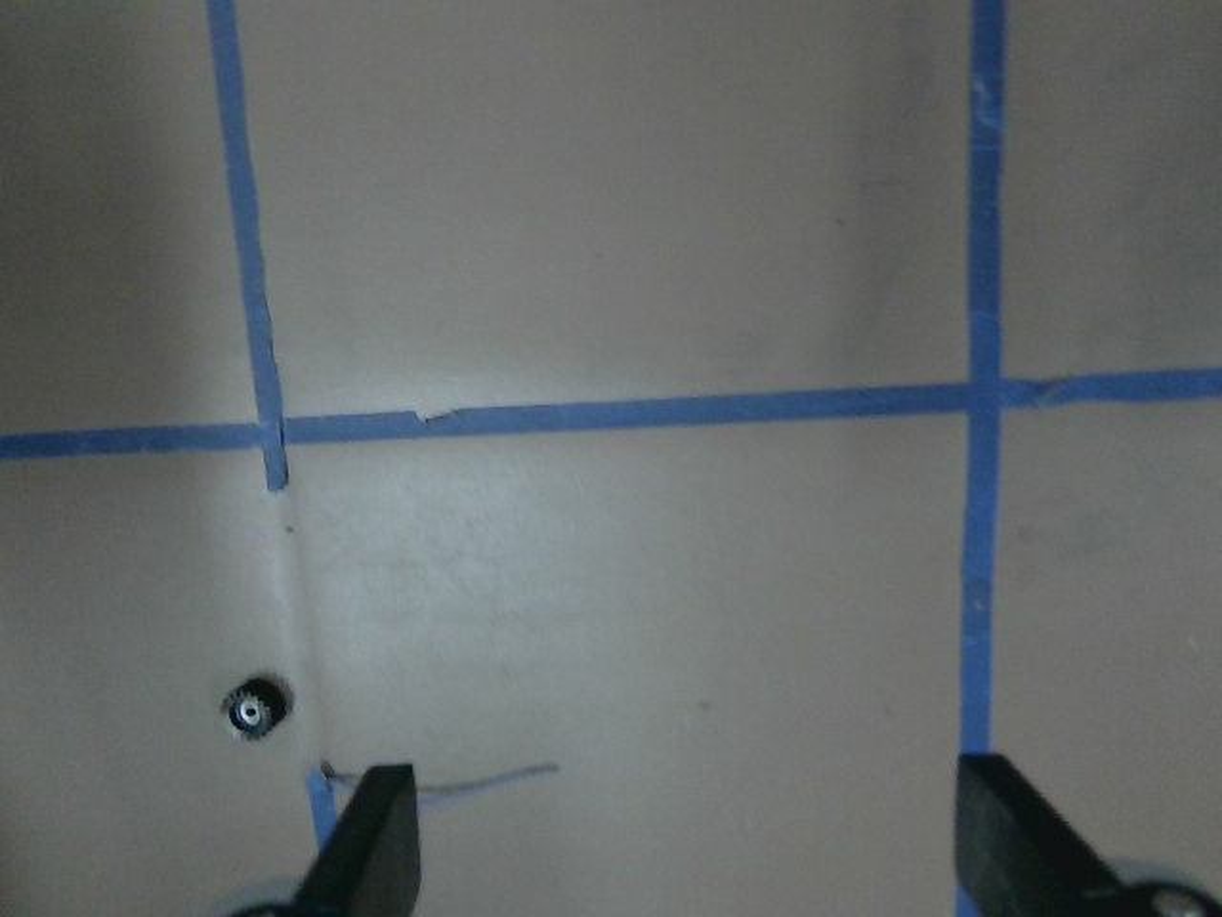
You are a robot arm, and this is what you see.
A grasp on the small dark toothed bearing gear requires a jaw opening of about 25 mm.
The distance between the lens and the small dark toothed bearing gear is 340 mm.
